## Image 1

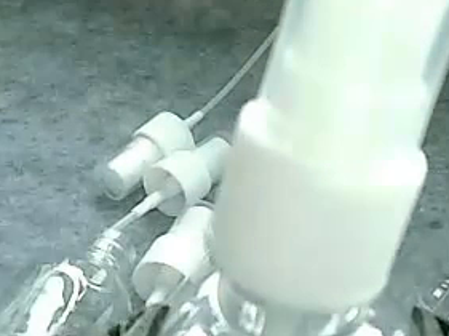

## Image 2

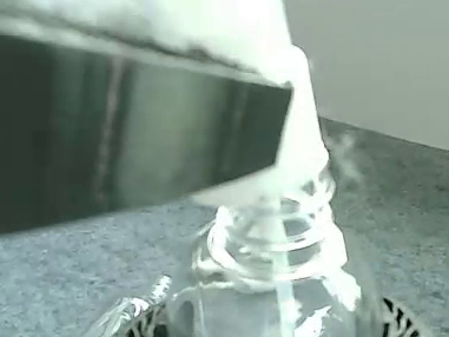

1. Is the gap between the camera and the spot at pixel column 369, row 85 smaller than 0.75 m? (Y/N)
Y
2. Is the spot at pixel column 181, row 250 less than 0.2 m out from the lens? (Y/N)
N
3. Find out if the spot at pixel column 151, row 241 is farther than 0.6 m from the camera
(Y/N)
N
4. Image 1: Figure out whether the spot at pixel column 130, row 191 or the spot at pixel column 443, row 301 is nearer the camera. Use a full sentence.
The nearer to the camera, of the spot at pixel column 443, row 301 and the spot at pixel column 130, row 191, is the spot at pixel column 443, row 301.
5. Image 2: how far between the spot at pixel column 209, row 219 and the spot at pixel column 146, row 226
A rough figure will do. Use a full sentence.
The distance from the spot at pixel column 209, row 219 to the spot at pixel column 146, row 226 is 0.04 m.
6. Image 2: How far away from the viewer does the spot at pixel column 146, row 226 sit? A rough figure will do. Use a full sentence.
From the look of it, the spot at pixel column 146, row 226 is 0.36 m from the camera.
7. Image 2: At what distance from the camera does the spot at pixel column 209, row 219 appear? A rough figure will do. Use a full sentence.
The spot at pixel column 209, row 219 appears at a camera distance of 0.37 m.
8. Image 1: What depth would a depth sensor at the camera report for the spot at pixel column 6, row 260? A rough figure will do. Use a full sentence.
The distance between the camera and the spot at pixel column 6, row 260 comes out to 0.27 m.
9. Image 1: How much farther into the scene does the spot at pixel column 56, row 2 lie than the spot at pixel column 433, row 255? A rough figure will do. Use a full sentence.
The additional distance from the camera to the spot at pixel column 56, row 2, beyond the spot at pixel column 433, row 255, is 0.17 m.
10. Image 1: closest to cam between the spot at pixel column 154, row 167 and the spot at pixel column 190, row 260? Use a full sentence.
Of the spot at pixel column 154, row 167 and the spot at pixel column 190, row 260, nearest the camera position is the spot at pixel column 190, row 260.
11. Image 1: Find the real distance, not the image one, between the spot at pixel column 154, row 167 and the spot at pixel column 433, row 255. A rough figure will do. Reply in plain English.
Straight-line distance, the spot at pixel column 154, row 167 to the spot at pixel column 433, row 255: 0.12 m.
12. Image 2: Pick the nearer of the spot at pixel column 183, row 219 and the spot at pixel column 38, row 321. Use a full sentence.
Of the spot at pixel column 183, row 219 and the spot at pixel column 38, row 321, nearest the camera position is the spot at pixel column 38, row 321.
